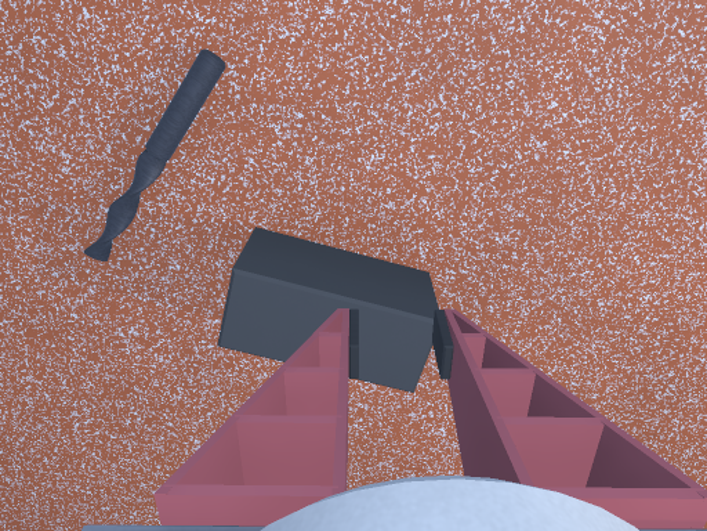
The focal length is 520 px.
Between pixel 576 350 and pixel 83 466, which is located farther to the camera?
pixel 83 466

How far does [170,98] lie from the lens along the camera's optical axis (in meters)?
0.204

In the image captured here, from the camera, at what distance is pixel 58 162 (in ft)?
0.707

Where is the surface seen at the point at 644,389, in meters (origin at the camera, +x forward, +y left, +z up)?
(0.256, -0.142, -0.060)

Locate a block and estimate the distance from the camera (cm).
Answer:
[319,282], 19.3 cm

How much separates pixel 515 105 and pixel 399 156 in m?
0.049

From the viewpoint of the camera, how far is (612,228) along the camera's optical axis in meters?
0.223

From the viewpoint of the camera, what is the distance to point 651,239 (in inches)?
8.83

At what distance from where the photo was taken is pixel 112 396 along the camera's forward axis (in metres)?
0.264

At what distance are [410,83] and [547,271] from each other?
0.101 metres

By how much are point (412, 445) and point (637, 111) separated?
0.187 meters

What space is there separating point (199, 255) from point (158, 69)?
0.077m

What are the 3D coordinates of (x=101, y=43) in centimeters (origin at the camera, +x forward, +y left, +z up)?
(19.7, 9.5, 8.3)

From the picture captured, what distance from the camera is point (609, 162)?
0.211 metres

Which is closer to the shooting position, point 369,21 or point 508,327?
point 369,21

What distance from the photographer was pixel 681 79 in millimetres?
198

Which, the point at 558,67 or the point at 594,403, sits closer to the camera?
the point at 558,67

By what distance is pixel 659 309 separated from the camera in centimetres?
23.8
